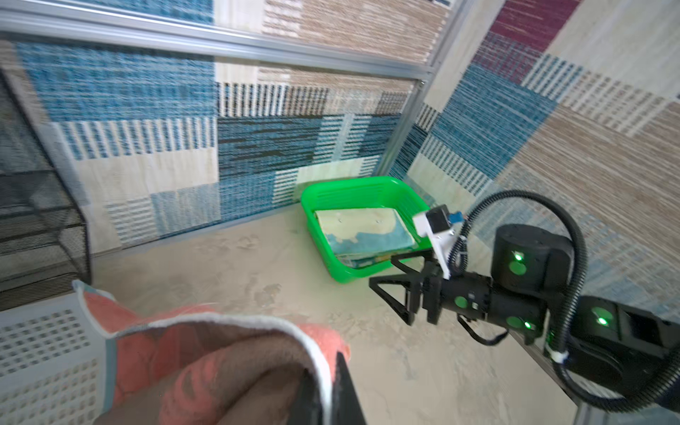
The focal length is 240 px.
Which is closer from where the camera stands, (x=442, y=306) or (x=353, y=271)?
(x=442, y=306)

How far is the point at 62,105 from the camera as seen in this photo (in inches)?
12.58

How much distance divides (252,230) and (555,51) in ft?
2.43

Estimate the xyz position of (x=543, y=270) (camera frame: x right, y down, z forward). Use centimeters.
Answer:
(23.9, 6.7, 26.3)

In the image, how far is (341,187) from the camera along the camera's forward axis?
0.67 metres

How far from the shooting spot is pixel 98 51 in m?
0.30

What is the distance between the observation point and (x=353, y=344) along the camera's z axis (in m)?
0.48

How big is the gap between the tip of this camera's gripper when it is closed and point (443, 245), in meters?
0.30

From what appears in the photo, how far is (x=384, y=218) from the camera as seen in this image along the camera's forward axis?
0.68 meters

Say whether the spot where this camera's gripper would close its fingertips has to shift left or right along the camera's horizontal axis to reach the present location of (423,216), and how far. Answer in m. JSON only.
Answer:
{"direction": "right", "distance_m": 0.141}

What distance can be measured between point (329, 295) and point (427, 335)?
0.24m

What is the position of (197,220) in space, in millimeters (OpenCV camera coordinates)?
(-309, 34, 569)

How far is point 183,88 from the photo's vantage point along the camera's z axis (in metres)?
0.39

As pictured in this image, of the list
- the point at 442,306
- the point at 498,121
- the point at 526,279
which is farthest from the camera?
the point at 498,121

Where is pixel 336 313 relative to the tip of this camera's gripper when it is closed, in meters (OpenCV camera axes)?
(0.022, 0.167, 0.418)

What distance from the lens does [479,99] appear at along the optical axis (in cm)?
59.6

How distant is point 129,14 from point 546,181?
78.0 centimetres

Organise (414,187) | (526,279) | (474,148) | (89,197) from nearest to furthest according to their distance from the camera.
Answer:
(526,279), (89,197), (474,148), (414,187)

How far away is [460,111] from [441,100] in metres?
0.06

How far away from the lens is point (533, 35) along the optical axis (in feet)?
1.62

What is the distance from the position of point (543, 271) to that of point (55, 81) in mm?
624

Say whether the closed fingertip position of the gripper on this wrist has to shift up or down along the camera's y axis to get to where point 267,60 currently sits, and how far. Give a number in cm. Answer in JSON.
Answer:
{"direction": "up", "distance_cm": 27.7}

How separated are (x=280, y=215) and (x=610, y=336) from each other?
59.5cm

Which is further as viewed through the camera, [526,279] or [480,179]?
[480,179]

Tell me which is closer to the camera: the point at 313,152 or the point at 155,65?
the point at 155,65

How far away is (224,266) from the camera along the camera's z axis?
1.687ft

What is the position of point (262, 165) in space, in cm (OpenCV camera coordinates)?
(-15.7, -9.1, 57.8)
